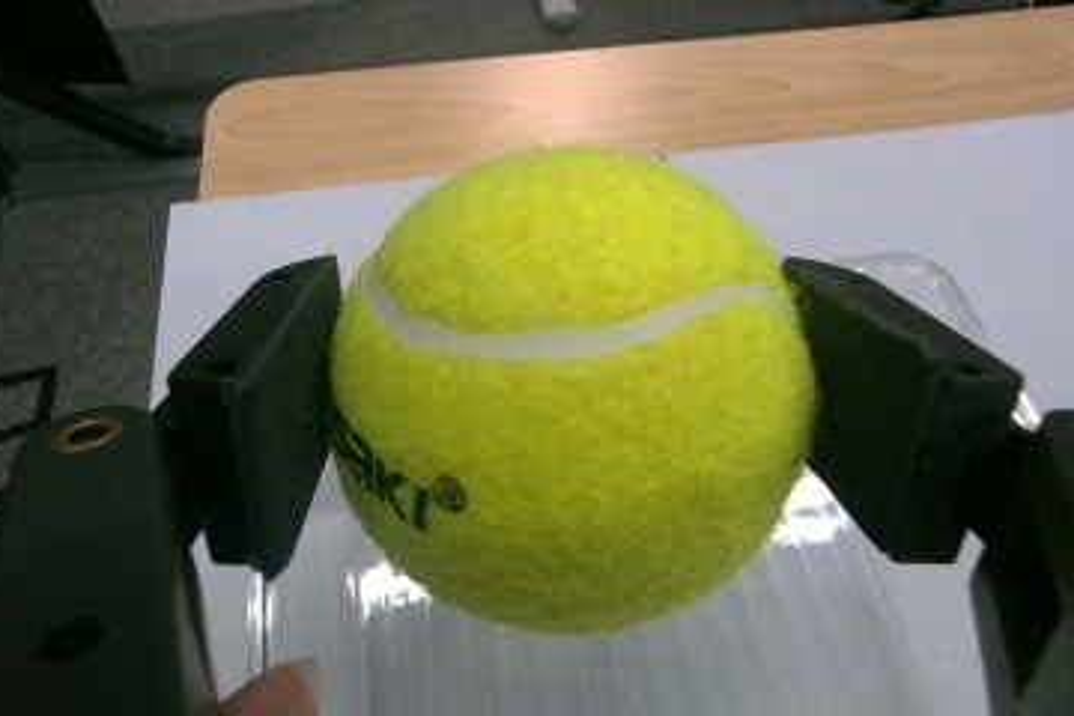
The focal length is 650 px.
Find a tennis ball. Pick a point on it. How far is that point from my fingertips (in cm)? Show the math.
Where the fingertips would meet: at (544, 330), depth ≈ 10.8 cm
Tennis ball: at (574, 380), depth ≈ 7.5 cm
Ahead = object depth - fingertip depth = 7.5 - 10.8 = -3.3 cm
Right of the fingertips ≈ 0.2 cm
Down from the fingertips ≈ 0.7 cm
Total distance = sqrt(ahead^2 + right^2 + down^2) = sqrt((-3.3)^2 + 0.2^2 + 0.7^2) = 3.4 cm
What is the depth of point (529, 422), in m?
0.08
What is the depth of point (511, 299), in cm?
7.8
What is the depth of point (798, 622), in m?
0.18
